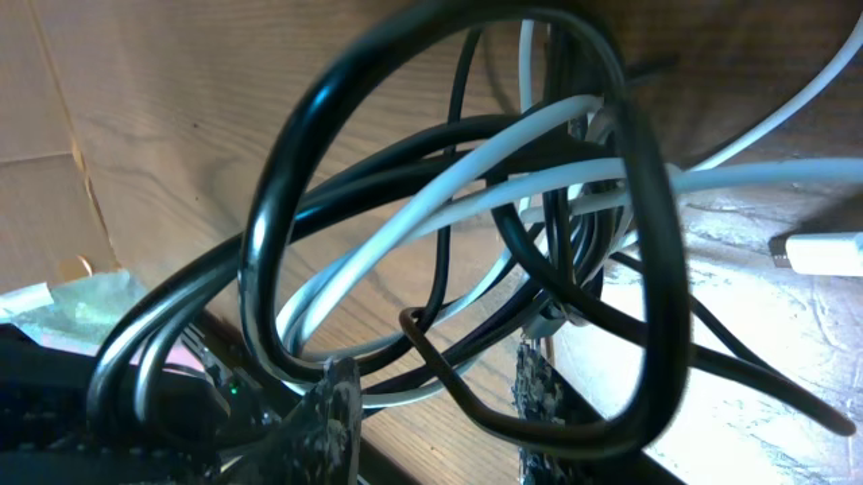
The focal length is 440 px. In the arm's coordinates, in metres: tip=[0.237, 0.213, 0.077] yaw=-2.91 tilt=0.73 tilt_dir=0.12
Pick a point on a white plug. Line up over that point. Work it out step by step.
White plug: pixel (816, 252)
Going straight down, the gripper lands at: (499, 345)
Error right in the picture: about 0.056 m
Error up in the picture: about 0.024 m
Picture right, in the arm's axes = (cos(yaw), sin(yaw)) = (cos(-2.91), sin(-2.91)) = (-0.973, -0.230)
Picture up, in the arm's axes = (-sin(yaw), cos(yaw)) = (0.230, -0.973)
Move = error right * picture right + error up * picture up = 0.056 * (-0.973, -0.230) + 0.024 * (0.230, -0.973) = (-0.049, -0.036) m
New position = tip + move = (0.237, 0.213) + (-0.049, -0.036) = (0.188, 0.177) m
Distance to move = sqrt((-0.049)^2 + (-0.036)^2) = 0.061 m
Lined up already (within 0.02 m)? 0.061 >= 0.02, so no
